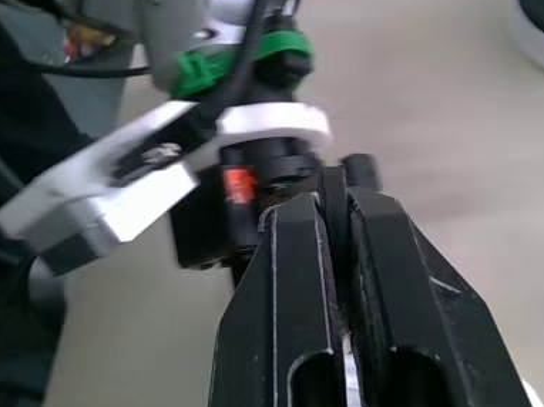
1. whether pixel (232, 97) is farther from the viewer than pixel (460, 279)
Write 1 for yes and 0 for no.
1
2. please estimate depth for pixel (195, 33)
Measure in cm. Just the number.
20.9
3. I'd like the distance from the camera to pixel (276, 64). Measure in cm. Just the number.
21.4
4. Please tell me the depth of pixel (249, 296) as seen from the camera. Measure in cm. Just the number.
7.1
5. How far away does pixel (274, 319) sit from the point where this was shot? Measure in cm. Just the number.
6.6
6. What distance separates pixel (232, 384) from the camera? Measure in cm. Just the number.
6.2
